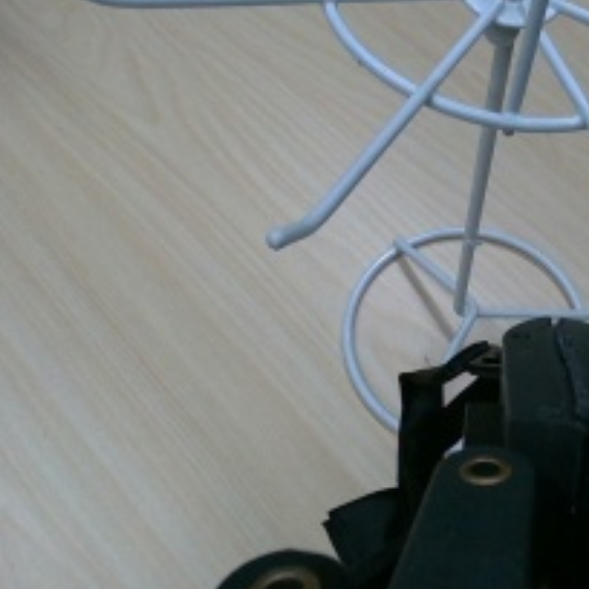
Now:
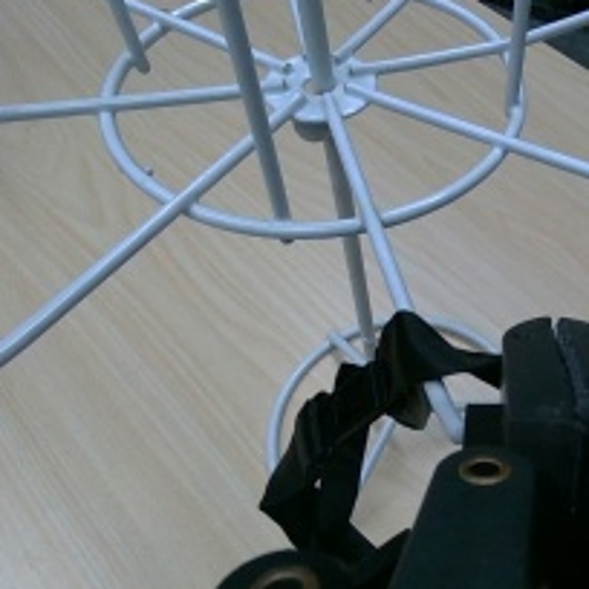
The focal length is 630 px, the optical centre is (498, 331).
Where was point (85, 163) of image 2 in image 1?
[131, 56]
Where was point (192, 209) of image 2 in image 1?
[433, 99]
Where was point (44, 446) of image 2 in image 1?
[128, 335]
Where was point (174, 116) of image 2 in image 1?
[218, 13]
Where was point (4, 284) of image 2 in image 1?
[65, 176]
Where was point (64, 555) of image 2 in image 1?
[161, 436]
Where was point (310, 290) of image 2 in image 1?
[371, 198]
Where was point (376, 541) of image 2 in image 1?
hidden
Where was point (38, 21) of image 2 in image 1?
out of view
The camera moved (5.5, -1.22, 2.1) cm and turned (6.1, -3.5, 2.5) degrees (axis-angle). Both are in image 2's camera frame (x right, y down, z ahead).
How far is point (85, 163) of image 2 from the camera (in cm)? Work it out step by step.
In image 1: (131, 56)
Lens distortion: small
With the camera's turn undone = (131, 56) rotated by (-6.1, 3.5, -2.5) degrees = (184, 154)
Parallax in x = 184 − 85 = 99 px
Pixels from centre = 184 − 498 = -314 px
Depth = (focal length × move right − pixels from centre × move ahead) / parallax = (630 × 5.5 − (-314) × 2.1) / 99 = (3465 − (-659.4)) / 99 = 4124.4 / 99 = 41.7 cm
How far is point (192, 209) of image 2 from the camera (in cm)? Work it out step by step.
In image 1: (433, 99)
Lens distortion: small
With the camera's turn undone = (433, 99) rotated by (-6.1, 3.5, -2.5) degrees = (465, 176)
Parallax in x = 465 − 192 = 273 px
Pixels from centre = 465 − 498 = -33 px
Depth = (focal length × move right − pixels from centre × move ahead) / parallax = (630 × 5.5 − (-33) × 2.1) / 273 = (3465 − (-69.3)) / 273 = 3534.3 / 273 = 12.9 cm
